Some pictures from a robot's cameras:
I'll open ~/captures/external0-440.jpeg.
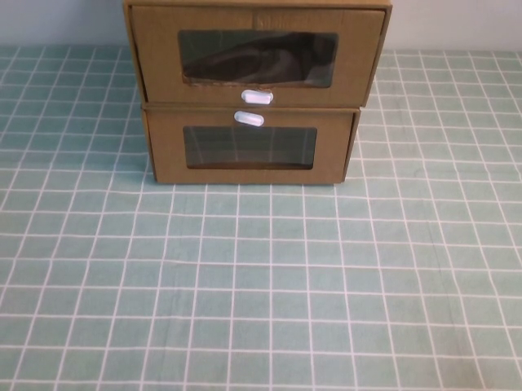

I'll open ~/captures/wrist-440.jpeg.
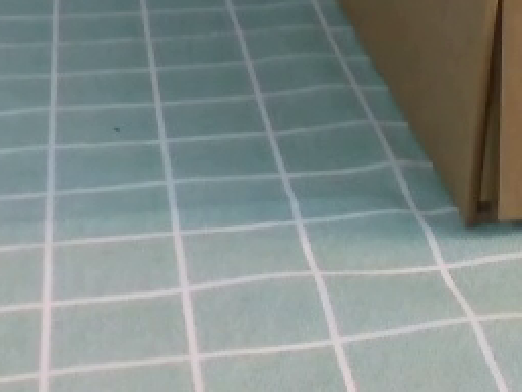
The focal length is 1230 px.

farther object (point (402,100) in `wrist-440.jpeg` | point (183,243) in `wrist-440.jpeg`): Point (402,100) in `wrist-440.jpeg`.
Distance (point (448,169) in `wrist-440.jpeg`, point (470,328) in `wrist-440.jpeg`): 9 centimeters.
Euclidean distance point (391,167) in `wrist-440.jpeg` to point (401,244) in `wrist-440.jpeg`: 6 centimeters.
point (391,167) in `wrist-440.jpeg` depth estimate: 51 centimeters.
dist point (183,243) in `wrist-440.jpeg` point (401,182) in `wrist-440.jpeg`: 10 centimeters.
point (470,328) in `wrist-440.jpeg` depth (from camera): 41 centimeters.
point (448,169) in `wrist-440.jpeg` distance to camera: 49 centimeters.
